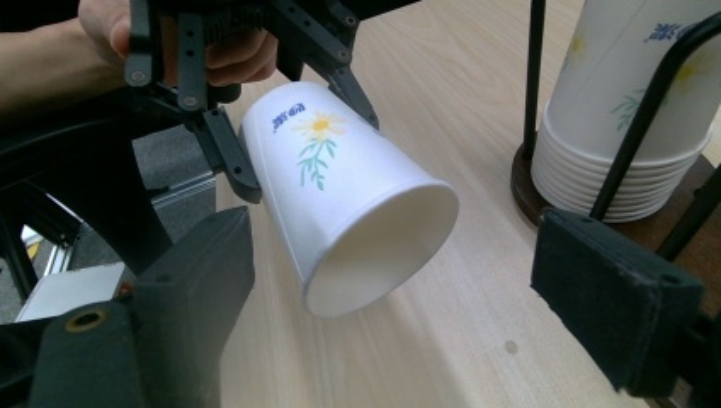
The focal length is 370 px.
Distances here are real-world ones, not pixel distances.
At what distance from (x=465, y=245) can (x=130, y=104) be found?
1.020 ft

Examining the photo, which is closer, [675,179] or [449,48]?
[675,179]

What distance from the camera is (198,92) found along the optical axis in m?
0.154

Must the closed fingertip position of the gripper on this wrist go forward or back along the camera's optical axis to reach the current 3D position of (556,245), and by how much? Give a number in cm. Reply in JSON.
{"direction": "back", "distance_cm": 2.6}

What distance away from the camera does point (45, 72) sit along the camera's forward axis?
0.275m

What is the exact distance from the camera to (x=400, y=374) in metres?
0.184

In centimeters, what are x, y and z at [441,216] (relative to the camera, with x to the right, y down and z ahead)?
(3.0, 0.5, 13.8)

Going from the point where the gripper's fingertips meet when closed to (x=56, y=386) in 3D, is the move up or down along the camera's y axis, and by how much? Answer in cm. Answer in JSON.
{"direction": "down", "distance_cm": 1.6}

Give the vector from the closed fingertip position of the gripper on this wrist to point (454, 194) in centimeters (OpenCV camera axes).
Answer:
(2.3, -0.9, 1.1)

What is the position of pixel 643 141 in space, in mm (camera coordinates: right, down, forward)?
(124, -27, 160)

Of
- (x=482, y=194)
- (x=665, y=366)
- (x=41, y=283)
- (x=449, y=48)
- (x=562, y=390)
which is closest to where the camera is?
(x=665, y=366)

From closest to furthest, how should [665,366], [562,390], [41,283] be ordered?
1. [665,366]
2. [562,390]
3. [41,283]

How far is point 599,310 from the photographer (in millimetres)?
74

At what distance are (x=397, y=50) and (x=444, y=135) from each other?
15.1 cm

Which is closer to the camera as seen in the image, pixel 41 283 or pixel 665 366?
pixel 665 366

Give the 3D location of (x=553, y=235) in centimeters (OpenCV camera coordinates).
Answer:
(4.6, 0.8, 8.8)

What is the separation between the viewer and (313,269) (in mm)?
111

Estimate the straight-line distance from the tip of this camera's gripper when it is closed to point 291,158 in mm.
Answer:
43

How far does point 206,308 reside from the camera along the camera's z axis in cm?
6.9

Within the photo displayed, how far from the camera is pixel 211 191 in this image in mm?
1375

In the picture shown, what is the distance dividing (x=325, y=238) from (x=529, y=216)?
6.33 inches

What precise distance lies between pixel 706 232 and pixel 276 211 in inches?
8.35

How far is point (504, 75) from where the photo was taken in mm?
323

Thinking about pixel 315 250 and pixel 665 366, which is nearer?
pixel 665 366

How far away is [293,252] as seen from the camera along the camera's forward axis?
12.2 cm

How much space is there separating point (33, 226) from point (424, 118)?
1.529 m

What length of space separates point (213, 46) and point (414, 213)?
0.148 m
